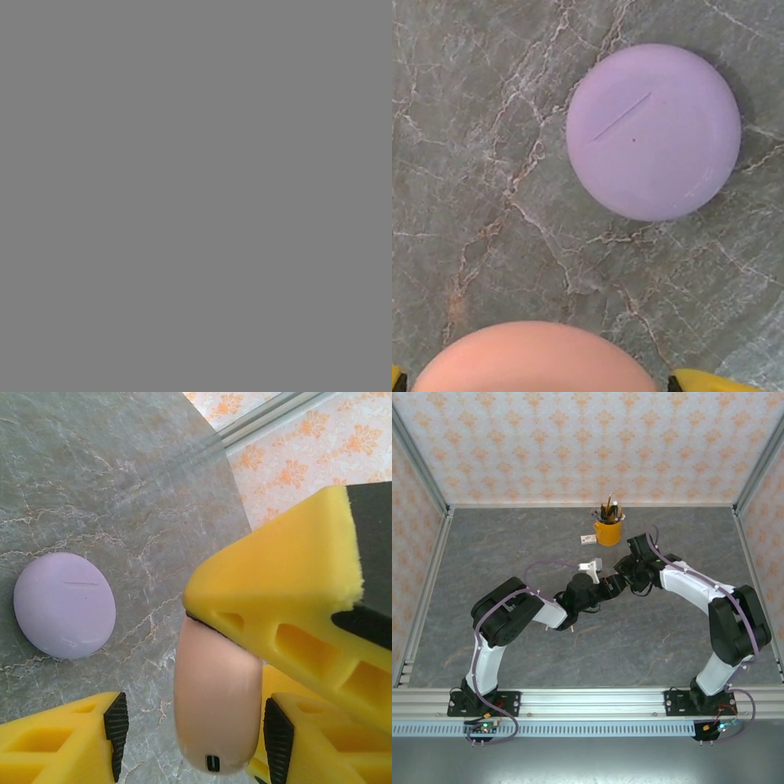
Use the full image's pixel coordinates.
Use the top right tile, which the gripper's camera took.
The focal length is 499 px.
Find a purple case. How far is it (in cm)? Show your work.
Pixel: (652, 131)
Endpoints: (614, 53), (692, 210)
Span in the image = √((692 - 614)² + (210 - 53)²) = 175 px
Actual span ≈ 4.8 cm
Distance = focal length · actual span / span in the image = 499 · 4.8 / 175 = 13.7 cm
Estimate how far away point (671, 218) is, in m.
0.142
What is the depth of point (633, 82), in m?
0.131
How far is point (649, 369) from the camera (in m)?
0.173
